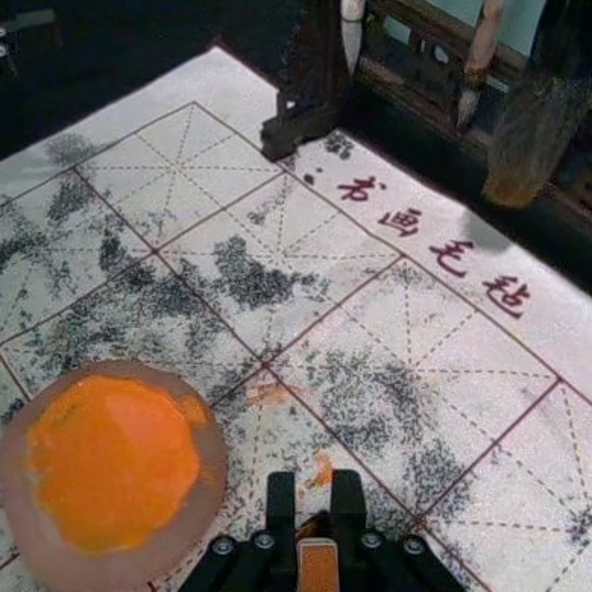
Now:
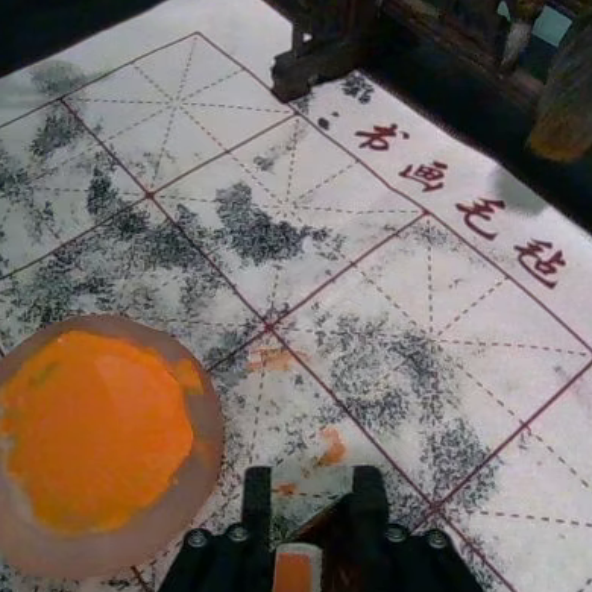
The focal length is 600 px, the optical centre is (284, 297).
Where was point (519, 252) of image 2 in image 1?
[488, 287]
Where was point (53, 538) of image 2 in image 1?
[79, 558]
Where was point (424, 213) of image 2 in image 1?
[401, 256]
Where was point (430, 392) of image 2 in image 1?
[410, 416]
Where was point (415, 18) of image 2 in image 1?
[383, 86]
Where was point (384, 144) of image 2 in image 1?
[364, 196]
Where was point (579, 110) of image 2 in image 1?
[519, 164]
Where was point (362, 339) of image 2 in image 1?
[348, 372]
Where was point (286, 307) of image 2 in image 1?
[279, 346]
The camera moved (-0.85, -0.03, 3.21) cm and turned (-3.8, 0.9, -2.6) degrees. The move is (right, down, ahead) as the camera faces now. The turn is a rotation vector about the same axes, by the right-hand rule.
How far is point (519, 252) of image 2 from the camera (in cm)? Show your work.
In image 1: (488, 287)
Lens distortion: small
Without the rotation = (488, 287) rotated by (3.8, -0.9, 2.6) degrees = (479, 256)
Shift in x = 479 - 519 = -40 px
Pixels from centre = 479 - 284 = 195 px
Depth = (focal length * move right - pixels from centre * move ahead) / shift = (600 * (-0.85) - 195 * 3.21) / (-40) = (-510 - 625.95) / (-40) = -1135.95 / (-40) = 28.4 cm
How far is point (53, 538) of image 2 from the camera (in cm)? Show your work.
In image 1: (79, 558)
Lens distortion: small
Without the rotation = (79, 558) rotated by (3.8, -0.9, 2.6) degrees = (63, 504)
Shift in y = 504 - 538 = -34 px
Pixels from centre = 504 - 297 = 207 px
Depth = (focal length * move down - pixels from centre * move ahead) / shift = (600 * (-0.03) - 207 * 3.21) / (-34) = (-18 - 664.47) / (-34) = -682.47 / (-34) = 20.1 cm
